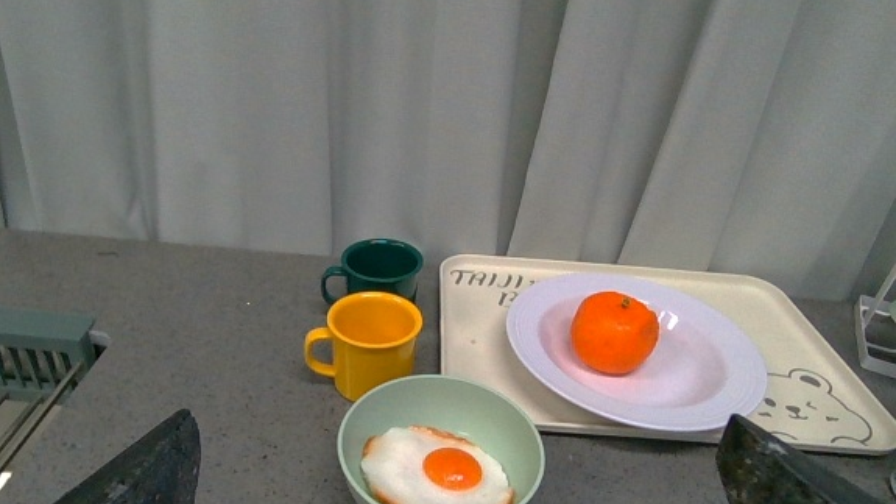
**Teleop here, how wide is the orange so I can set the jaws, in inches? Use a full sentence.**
For the orange, the width is 2.8 inches.

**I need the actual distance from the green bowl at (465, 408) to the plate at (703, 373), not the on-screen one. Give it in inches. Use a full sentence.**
The real-world distance between the green bowl at (465, 408) and the plate at (703, 373) is approximately 10.2 inches.

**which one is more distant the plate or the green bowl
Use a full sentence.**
Comparing the green bowl and the plate, the more distant object is the plate.

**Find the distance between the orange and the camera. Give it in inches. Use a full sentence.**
Seen from the camera, the orange lies at a depth of 21.0 inches.

